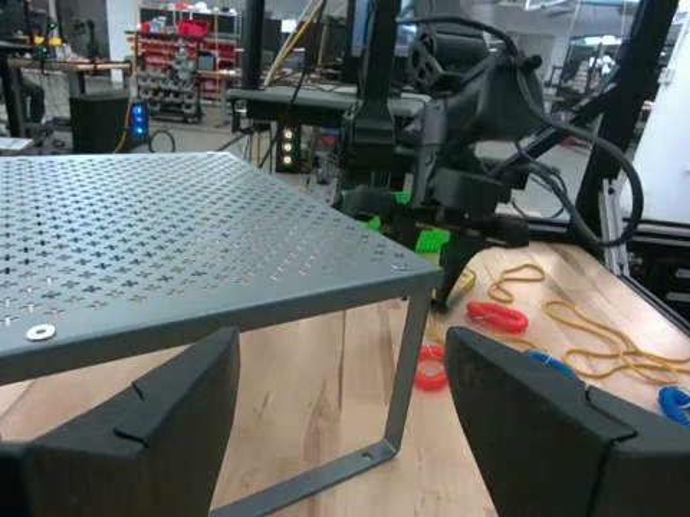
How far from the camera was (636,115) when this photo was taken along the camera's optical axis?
682mm

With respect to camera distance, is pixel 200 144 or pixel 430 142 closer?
pixel 430 142

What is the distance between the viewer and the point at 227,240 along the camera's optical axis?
24.6 centimetres

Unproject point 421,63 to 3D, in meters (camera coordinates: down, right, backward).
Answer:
(-0.191, 0.074, -0.467)

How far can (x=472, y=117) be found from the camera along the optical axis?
41.6 cm

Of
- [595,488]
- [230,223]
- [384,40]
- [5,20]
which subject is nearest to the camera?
[595,488]

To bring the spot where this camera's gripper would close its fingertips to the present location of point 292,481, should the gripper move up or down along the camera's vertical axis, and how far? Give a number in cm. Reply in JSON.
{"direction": "down", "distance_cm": 11.3}

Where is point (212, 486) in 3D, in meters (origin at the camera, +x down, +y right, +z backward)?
(0.042, -0.025, -0.084)

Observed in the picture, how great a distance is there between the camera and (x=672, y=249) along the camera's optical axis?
742mm

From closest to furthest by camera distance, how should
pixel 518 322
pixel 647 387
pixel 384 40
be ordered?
pixel 647 387
pixel 518 322
pixel 384 40

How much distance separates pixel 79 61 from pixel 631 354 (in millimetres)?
3936

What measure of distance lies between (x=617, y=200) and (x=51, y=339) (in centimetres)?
75.2

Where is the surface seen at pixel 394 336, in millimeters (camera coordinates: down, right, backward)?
(73, 44, -437)

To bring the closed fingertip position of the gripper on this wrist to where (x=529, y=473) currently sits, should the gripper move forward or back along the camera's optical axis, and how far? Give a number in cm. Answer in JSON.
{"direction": "back", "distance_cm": 3.2}

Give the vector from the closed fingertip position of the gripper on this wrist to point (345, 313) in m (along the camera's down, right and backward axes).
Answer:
(0.034, -0.001, -0.351)

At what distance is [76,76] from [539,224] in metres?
3.70

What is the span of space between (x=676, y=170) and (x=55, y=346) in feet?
13.31

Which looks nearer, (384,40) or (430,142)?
(430,142)

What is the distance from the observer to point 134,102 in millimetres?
3486

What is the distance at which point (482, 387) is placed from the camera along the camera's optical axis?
0.302ft

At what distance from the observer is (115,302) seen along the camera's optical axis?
0.17 metres

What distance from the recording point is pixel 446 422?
344 millimetres

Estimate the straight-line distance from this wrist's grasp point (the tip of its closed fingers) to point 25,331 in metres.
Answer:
0.12

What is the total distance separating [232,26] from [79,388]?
181.65 inches

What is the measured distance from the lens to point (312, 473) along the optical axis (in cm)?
28.0

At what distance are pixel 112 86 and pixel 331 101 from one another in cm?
370.3

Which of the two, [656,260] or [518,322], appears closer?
[518,322]
